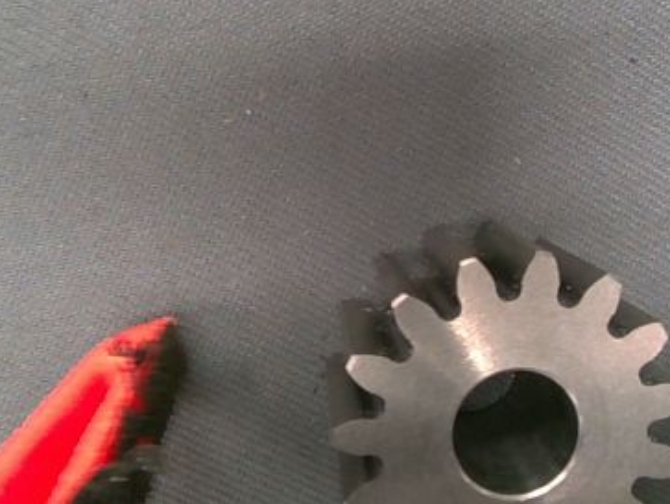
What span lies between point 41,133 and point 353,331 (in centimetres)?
5.1

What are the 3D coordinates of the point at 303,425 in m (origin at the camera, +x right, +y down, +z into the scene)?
(-0.004, 0.025, 0.109)

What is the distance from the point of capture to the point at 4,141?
10.0 cm

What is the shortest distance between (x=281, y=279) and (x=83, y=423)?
34 mm

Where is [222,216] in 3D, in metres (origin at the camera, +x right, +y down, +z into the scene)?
(-0.016, -0.005, 0.103)

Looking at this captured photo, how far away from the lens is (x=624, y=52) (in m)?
0.100

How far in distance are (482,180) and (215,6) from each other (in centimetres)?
4.5

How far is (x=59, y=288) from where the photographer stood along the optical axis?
0.104 meters

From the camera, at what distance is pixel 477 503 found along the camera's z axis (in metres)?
0.083

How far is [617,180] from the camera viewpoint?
0.340ft

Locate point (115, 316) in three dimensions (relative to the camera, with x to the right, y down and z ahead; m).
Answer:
(-0.031, 0.009, 0.105)

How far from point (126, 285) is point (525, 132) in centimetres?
6.1

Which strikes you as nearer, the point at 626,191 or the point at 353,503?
the point at 353,503

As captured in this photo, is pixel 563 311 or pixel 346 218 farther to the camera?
pixel 346 218

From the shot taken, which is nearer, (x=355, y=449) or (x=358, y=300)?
(x=355, y=449)

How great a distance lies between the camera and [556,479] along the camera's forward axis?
0.083 metres

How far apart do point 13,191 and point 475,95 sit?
6.6 cm

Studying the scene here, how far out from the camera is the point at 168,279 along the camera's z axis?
4.11 inches

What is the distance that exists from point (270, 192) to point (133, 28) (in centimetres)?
2.9

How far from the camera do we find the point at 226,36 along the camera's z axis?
98mm

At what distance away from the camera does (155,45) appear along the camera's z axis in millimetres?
98
